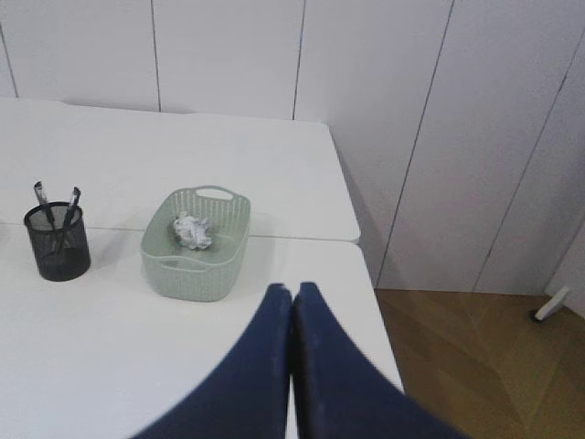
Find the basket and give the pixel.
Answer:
(196,265)

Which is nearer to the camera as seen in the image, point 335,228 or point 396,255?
point 335,228

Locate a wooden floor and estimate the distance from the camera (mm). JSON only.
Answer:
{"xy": [475, 367], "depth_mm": 1504}

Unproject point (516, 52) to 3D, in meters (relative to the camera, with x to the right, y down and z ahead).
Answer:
(0.634, -0.424, 1.289)

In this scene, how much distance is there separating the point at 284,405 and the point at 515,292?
2.00 meters

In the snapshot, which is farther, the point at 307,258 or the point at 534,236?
the point at 534,236

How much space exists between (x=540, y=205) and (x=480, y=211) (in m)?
0.21

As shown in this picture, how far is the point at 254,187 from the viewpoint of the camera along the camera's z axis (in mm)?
1023

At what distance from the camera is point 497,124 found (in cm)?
141.1

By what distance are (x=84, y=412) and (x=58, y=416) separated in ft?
0.10

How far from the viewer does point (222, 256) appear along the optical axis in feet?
2.67

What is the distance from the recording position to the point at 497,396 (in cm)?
141.8

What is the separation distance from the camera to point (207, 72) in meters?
1.28

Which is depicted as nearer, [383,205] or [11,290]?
[11,290]

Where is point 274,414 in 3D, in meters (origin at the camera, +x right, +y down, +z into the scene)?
(-0.003, 0.030, 0.064)

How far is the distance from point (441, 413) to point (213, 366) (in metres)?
1.00

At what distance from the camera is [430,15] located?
1224 millimetres

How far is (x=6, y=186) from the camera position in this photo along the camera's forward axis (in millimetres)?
939

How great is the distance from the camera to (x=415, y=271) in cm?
174.9
